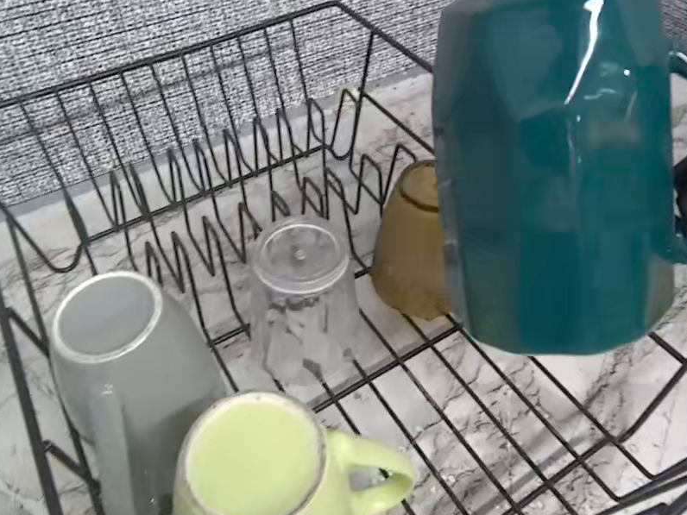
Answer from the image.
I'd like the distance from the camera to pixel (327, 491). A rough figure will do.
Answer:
approx. 22cm
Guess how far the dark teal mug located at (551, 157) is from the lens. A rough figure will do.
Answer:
approx. 17cm
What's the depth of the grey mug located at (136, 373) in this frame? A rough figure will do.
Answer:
approx. 26cm
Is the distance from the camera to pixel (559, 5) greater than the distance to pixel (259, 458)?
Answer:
no
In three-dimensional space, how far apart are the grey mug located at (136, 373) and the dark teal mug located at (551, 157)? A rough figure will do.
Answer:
approx. 19cm
